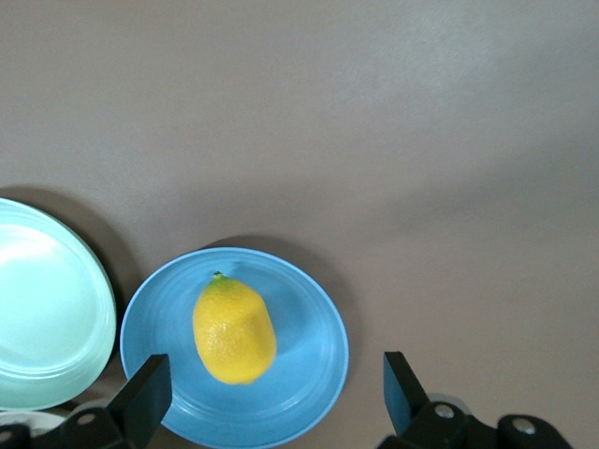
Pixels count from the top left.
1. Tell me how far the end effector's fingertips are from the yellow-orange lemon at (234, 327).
Distance from the fingertips to the yellow-orange lemon at (234, 327): 116 millimetres.
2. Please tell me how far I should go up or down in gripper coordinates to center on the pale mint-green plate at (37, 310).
For the arm to point straight at the pale mint-green plate at (37, 310), its up/down shift in gripper coordinates is 34 millimetres down.
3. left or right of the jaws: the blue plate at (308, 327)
With the gripper as reference, the blue plate at (308, 327) sits to the right.
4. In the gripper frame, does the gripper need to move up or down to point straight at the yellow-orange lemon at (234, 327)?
For pointing at the yellow-orange lemon at (234, 327), the required vertical shift in the gripper's frame is down.
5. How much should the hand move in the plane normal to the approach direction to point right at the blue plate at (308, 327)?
The in-plane displacement from the gripper axis to the blue plate at (308, 327) amounts to 18 millimetres right and 49 millimetres down.
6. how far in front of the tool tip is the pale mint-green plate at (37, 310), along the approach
Counting only the direction the gripper points, the pale mint-green plate at (37, 310) is ahead of the jaw tips by 158 millimetres.
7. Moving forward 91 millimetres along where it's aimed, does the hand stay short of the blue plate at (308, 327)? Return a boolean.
true
